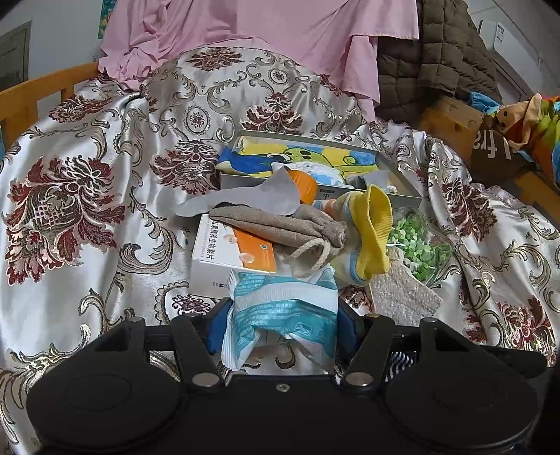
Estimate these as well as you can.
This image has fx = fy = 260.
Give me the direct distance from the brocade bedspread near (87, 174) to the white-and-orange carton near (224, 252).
20.2 cm
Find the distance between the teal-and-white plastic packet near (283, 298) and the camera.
13.0 cm
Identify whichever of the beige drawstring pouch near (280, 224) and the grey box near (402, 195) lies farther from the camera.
the grey box
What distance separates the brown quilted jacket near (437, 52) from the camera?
56.1 cm
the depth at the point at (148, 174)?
36.1 cm
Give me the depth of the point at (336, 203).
28.8 cm
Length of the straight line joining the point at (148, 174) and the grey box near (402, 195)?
41.6 cm
